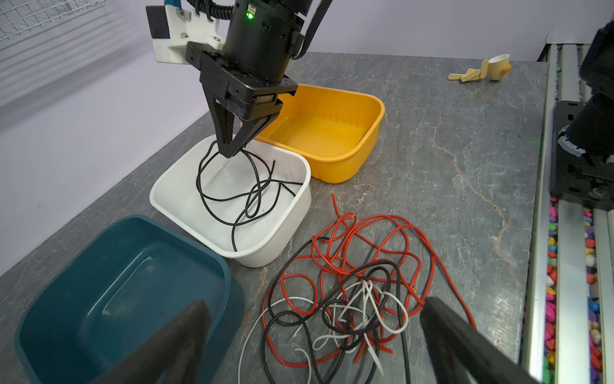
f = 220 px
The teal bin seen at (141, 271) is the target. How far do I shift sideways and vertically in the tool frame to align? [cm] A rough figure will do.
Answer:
Left: 25 cm, down: 16 cm.
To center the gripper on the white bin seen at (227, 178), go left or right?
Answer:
Left.
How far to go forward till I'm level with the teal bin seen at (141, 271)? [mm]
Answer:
180 mm.
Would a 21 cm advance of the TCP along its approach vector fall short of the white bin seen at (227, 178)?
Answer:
Yes.
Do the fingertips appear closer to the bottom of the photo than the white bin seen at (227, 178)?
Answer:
Yes.
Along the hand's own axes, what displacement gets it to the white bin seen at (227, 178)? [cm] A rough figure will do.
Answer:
Left: 16 cm, down: 8 cm, forward: 32 cm.
